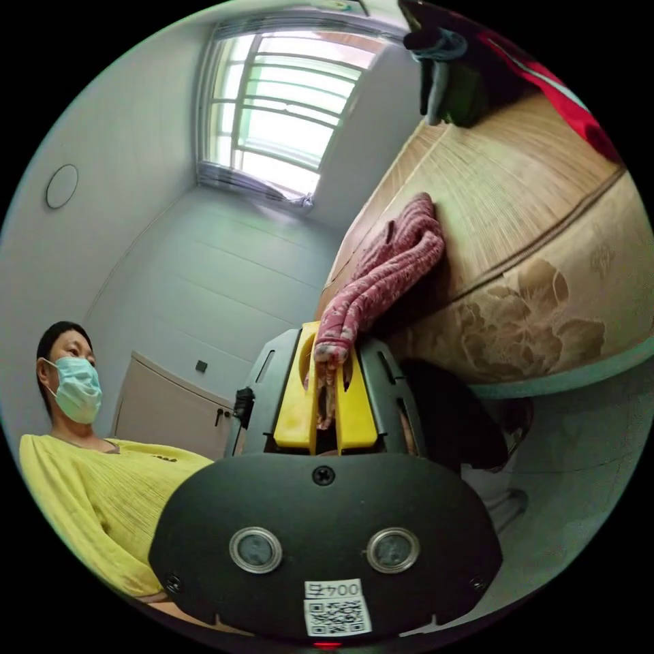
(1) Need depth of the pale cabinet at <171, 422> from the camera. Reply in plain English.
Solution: The depth is 128 centimetres.
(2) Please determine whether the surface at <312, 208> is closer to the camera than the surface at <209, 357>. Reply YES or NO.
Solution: NO
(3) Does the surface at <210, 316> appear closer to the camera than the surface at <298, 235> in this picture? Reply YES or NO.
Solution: YES
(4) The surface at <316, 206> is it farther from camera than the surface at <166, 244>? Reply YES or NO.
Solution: YES
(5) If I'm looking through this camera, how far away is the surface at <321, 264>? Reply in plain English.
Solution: Estimated at 228 centimetres.
